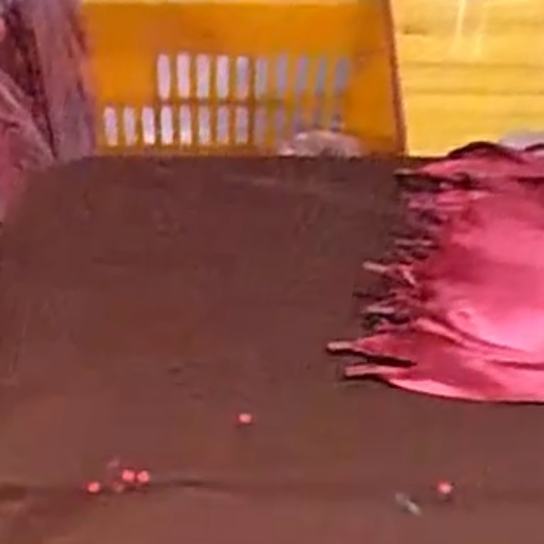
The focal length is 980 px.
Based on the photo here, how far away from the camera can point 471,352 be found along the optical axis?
453mm

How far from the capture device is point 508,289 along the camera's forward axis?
457 millimetres

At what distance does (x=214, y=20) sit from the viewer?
995mm

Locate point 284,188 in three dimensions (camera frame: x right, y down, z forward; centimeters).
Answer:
(0.6, -4.7, 59.0)

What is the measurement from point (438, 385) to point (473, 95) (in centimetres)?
34.7

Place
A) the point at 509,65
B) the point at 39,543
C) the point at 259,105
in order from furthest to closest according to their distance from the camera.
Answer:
the point at 259,105 > the point at 509,65 > the point at 39,543

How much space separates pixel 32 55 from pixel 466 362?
52.3cm

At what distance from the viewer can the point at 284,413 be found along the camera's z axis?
1.467ft

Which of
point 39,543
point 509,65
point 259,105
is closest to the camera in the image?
point 39,543

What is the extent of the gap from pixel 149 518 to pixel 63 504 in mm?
36

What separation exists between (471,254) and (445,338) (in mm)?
42

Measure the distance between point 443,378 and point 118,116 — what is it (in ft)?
2.266

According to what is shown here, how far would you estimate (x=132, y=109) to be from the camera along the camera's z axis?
1.059 metres

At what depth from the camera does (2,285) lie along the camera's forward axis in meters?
0.606

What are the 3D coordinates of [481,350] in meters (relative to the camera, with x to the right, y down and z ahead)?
(0.094, 0.036, 0.452)

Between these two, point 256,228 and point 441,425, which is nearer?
point 441,425

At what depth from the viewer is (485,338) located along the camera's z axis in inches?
17.83

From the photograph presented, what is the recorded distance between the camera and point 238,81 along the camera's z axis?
1.053 metres

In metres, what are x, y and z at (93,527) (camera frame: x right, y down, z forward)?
(-0.073, 0.104, 0.389)

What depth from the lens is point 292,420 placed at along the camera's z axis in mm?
443

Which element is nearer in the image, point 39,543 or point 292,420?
point 39,543

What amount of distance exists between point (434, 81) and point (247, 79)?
1.080ft
